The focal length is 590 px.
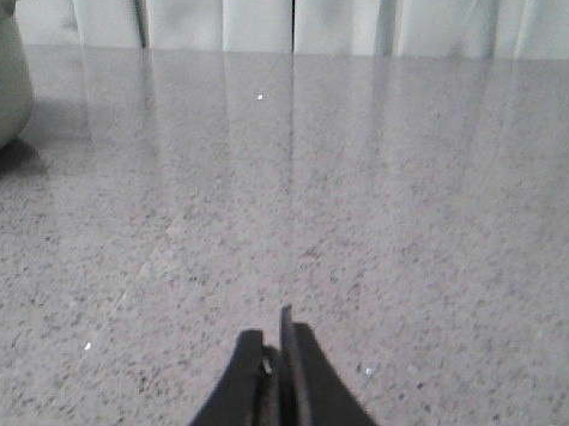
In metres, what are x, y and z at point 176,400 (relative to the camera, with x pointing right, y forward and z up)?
(-0.040, 0.219, -0.070)

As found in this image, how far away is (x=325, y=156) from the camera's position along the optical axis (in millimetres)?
438

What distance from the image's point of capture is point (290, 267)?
300 millimetres

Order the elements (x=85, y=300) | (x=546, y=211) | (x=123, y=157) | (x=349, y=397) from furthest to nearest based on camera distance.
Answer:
(x=123, y=157)
(x=546, y=211)
(x=85, y=300)
(x=349, y=397)

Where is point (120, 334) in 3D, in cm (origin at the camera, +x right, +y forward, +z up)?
(-7.1, 25.2, -5.2)

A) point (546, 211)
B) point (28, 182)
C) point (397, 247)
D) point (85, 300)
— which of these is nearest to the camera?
point (85, 300)

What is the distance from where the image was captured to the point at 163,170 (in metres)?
0.411

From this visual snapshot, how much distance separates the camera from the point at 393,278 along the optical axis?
0.960ft

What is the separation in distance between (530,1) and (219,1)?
36.7cm

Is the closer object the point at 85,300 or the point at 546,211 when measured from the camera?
the point at 85,300

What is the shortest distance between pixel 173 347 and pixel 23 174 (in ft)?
0.727

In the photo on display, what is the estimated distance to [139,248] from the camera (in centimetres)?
31.6

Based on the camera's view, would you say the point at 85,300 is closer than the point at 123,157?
Yes

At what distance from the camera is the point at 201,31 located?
29.92 inches

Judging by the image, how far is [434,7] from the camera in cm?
70.6

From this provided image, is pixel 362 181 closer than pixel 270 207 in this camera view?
No

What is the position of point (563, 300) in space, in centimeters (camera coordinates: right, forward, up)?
(12.8, 27.8, -4.0)

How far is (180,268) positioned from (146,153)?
0.544 feet

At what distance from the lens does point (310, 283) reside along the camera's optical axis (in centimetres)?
28.9

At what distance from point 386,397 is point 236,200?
180 millimetres

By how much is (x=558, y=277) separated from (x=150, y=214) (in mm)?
224

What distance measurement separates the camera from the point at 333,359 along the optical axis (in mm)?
240

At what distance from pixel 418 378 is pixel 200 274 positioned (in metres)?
0.118
